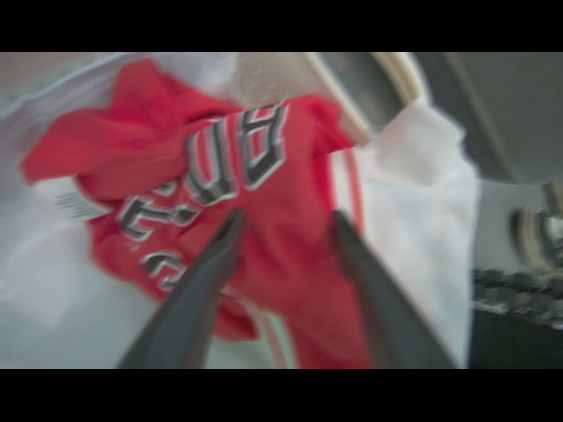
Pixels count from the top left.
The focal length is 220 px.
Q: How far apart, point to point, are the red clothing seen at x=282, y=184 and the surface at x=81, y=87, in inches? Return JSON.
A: {"estimate_in": 4.4}
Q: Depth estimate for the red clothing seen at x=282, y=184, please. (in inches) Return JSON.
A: {"estimate_in": 4.0}
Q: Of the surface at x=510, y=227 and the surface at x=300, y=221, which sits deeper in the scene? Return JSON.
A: {"estimate": "surface at x=510, y=227"}
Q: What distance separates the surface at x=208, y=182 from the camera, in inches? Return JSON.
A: {"estimate_in": 4.3}
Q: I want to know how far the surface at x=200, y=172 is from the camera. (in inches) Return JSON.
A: {"estimate_in": 4.4}
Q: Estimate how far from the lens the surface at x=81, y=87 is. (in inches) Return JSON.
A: {"estimate_in": 4.0}
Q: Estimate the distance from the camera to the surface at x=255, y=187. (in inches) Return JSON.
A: {"estimate_in": 4.2}
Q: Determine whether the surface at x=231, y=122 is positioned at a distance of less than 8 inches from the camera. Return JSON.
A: {"estimate": true}
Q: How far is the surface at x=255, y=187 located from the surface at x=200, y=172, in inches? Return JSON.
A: {"estimate_in": 1.2}
